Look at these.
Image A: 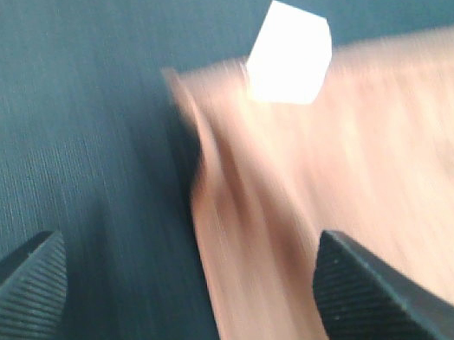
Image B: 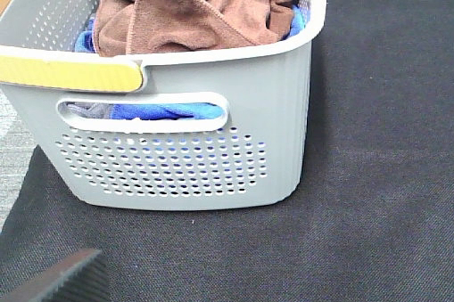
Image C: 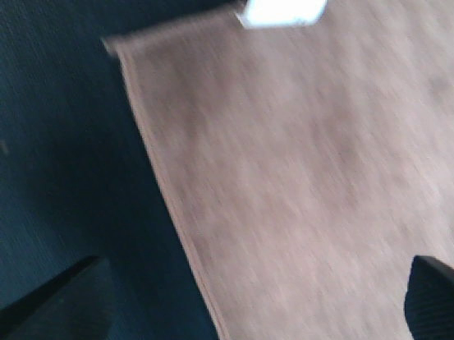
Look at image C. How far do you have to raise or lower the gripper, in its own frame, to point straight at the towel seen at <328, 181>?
5 mm up.
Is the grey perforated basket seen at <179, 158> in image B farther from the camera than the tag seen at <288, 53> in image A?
Yes.
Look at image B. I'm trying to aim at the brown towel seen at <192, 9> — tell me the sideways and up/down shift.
87 mm left, then 61 mm up.
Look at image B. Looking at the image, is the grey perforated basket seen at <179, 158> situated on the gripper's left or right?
Left.
